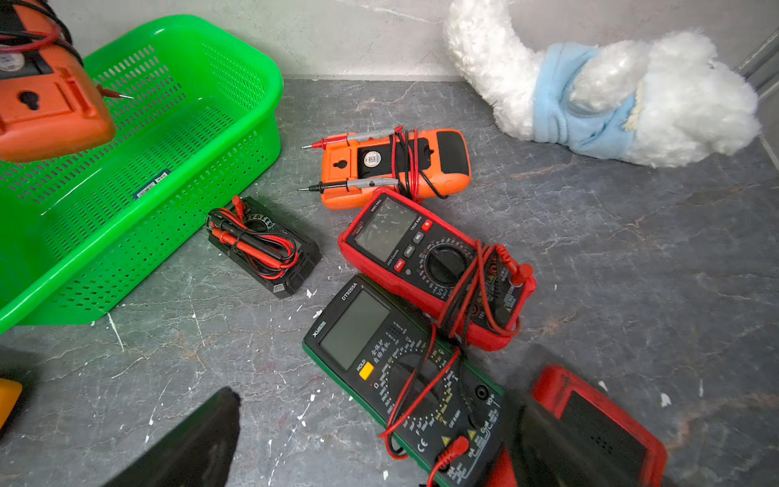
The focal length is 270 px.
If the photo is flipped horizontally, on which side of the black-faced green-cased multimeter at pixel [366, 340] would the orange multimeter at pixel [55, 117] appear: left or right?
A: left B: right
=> B: right
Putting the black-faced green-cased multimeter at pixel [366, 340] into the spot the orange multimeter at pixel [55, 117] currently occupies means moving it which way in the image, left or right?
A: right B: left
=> B: left
